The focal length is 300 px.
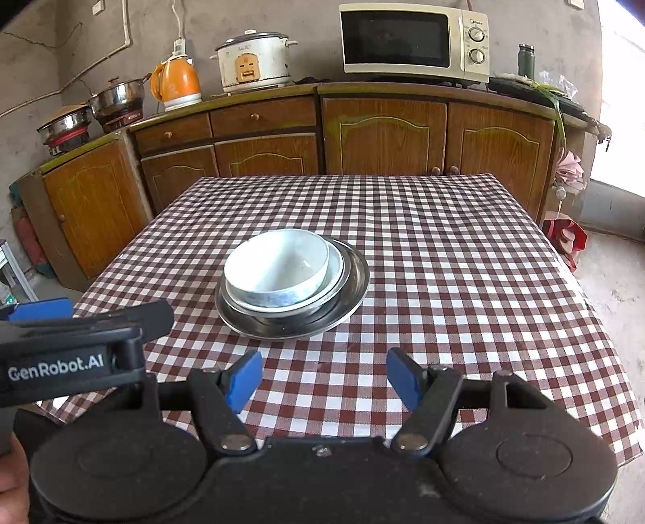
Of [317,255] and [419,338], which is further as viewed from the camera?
[317,255]

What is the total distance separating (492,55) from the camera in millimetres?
857

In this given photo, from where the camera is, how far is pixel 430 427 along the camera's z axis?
61 millimetres

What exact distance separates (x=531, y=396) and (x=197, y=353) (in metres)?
0.362

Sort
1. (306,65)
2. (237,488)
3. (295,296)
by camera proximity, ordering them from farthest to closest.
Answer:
(306,65) > (295,296) > (237,488)

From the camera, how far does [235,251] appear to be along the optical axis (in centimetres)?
37.8

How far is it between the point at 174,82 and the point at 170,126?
210 millimetres

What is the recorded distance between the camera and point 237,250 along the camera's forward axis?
0.380 m

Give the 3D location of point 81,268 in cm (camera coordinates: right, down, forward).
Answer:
(-110.2, -5.8, 103.2)

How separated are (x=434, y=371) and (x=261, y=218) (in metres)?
0.564

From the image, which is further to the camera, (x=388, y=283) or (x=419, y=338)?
(x=388, y=283)

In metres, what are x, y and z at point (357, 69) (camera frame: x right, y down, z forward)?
(0.104, -0.650, 0.749)

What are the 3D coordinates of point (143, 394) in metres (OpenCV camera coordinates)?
(-0.054, 0.034, 0.073)

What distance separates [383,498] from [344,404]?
25.7cm

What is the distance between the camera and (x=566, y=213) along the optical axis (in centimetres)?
108.9

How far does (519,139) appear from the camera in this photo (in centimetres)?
69.3

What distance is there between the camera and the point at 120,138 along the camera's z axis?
2.906 feet

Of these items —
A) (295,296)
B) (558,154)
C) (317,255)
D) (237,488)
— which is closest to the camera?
(237,488)

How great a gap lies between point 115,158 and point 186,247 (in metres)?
0.798

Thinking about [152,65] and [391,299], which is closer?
[391,299]

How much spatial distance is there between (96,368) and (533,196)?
3.593ft

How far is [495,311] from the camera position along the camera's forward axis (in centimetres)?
35.6

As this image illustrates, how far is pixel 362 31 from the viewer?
66.1cm
